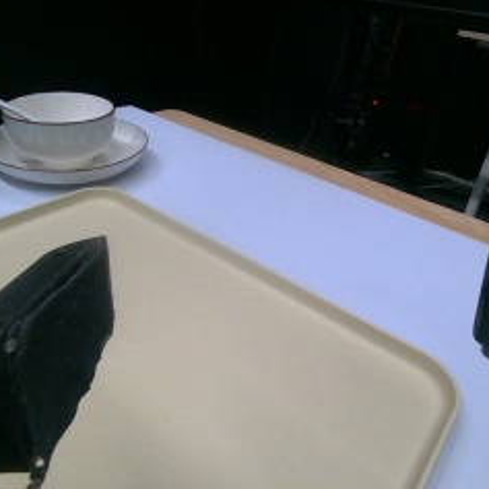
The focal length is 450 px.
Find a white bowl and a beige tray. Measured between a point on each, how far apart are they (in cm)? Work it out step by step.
White bowl: at (64, 137), depth: about 44.5 cm
Beige tray: at (256, 393), depth: about 27.1 cm
Gap across the image: about 27.1 cm
Depth gap = 44.5 - 27.1 = 17.4 cm
Total distance = sqrt(gap across the image^2 + depth gap^2) = sqrt(27.1^2 + 17.4^2) = 32.2 cm
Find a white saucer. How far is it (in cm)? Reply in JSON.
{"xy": [126, 147], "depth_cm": 53.1}
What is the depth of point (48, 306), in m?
0.070
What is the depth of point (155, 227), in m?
0.419
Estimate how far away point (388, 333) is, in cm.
31.1
